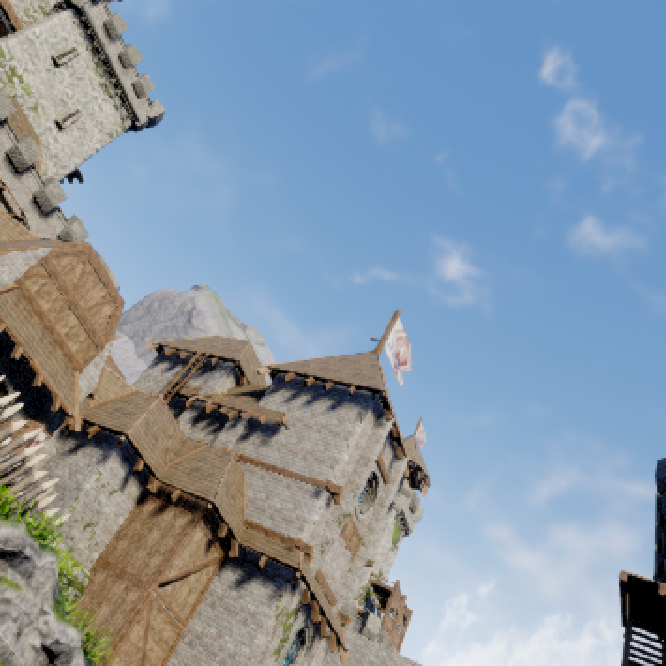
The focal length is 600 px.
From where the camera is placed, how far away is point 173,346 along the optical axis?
3690 centimetres

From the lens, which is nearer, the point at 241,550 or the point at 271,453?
the point at 241,550

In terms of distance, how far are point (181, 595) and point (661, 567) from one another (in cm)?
2769

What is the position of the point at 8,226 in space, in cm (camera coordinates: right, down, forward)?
(-1282, -419, 2195)

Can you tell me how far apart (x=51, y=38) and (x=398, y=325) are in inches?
1238

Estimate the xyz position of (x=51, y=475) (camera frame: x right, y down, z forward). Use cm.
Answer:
(-1125, 555, 2371)

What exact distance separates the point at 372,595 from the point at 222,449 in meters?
45.4

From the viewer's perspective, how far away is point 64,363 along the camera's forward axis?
20.9 meters

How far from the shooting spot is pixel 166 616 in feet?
76.6

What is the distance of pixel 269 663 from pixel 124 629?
564 centimetres

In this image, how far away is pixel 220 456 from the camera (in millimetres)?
27998

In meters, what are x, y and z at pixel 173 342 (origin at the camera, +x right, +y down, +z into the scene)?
(-10.30, 0.47, 37.76)

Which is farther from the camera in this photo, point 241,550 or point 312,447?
point 312,447

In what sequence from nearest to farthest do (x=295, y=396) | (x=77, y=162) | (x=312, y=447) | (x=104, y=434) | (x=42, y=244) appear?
(x=42, y=244)
(x=104, y=434)
(x=312, y=447)
(x=295, y=396)
(x=77, y=162)

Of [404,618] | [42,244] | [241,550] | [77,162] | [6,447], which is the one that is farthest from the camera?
[404,618]

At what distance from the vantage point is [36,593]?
12534mm

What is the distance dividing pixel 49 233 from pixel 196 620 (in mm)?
23461

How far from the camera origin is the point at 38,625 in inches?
497

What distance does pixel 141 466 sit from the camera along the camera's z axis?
24.5 meters

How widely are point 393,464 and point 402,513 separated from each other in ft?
135

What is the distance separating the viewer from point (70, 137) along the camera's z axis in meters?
41.0

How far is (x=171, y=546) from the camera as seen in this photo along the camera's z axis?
2356cm
